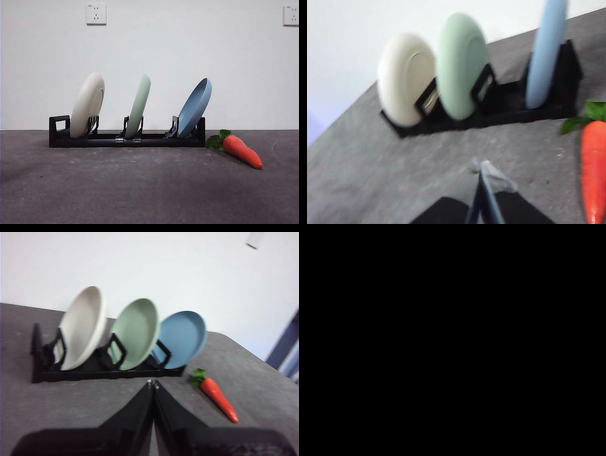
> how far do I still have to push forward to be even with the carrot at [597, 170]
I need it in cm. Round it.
Roughly 18 centimeters.
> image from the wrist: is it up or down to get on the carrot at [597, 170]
Down.
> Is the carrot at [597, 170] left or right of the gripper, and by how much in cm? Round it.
Right: 13 centimeters.
